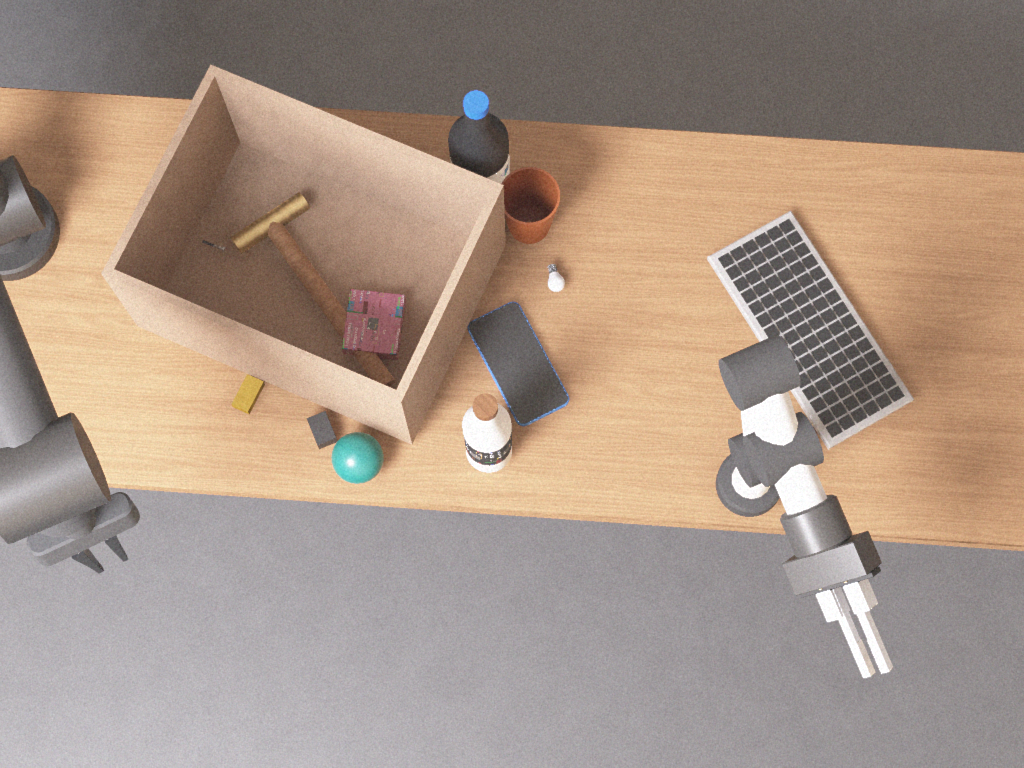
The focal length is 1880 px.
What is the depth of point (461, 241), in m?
2.509
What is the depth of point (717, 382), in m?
2.459
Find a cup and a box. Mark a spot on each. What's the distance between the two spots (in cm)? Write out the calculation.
Cup: at (530, 203), depth ≈ 251.3 cm
Box: at (374, 323), depth ≈ 245.2 cm
Gap in the image plane ≈ 26.1 cm
Depth gap = 251.3 − 245.2 = 6.1 cm
Straight-line distance = √(gap in the image plane² + depth gap²) = √(26.1² + 6.1²) = 26.8 cm
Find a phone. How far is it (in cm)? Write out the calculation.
Pixel: (518, 363)
Edges: (491, 312), (545, 415)
Span in pixels = √((545 − 491)² + (415 − 312)²) = 116 px
True span ≈ 15.6 cm
Depth = focal length × true span / span in pixels = 1880 × 15.6 / 116 = 252.8 cm
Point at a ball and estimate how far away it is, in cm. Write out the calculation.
Pixel: (357, 457)
Edges: (334, 469), (380, 446)
Span in pixels = √((380 − 334)² + (469 − 446)²) = 51 px
True span ≈ 6.6 cm
Depth = focal length × true span / span in pixels = 1880 × 6.6 / 51 = 243.3 cm
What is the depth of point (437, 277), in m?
2.496
